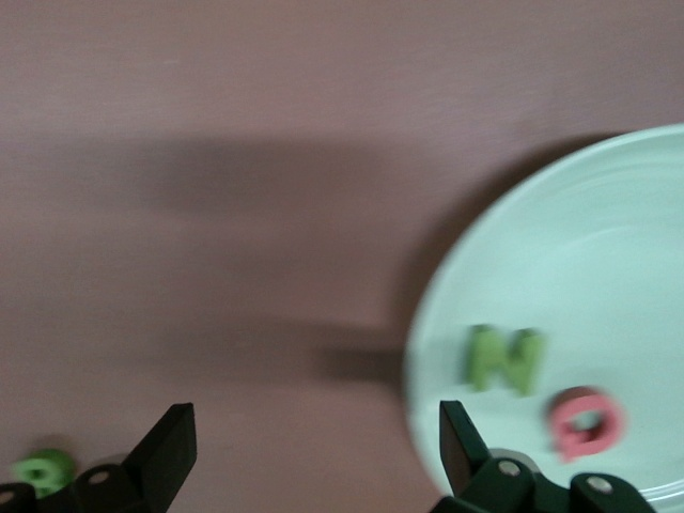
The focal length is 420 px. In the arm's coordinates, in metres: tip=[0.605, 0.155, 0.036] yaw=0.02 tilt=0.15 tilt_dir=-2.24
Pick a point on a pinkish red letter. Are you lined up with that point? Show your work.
Pinkish red letter: pixel (584, 420)
Spot straight below the gripper: (329, 360)
Error right in the image ≈ 0.122 m
Error up in the image ≈ -0.024 m
Image right, in the arm's axes = (cos(yaw), sin(yaw)) = (cos(0.02), sin(0.02)) = (1.000, 0.020)
Image up, in the arm's axes = (-sin(yaw), cos(yaw)) = (-0.020, 1.000)
Move = error right × image right + error up × image up = 0.122 × (1.000, 0.020) + (-0.024) × (-0.020, 1.000) = (0.122, -0.022) m
New position = tip + move = (0.605, 0.155) + (0.122, -0.022) = (0.727, 0.133) m
Distance to move = √(0.122² + (-0.022)²) = 0.124 m
Lined up (within 0.02 m)? 0.124 ≥ 0.02, so no
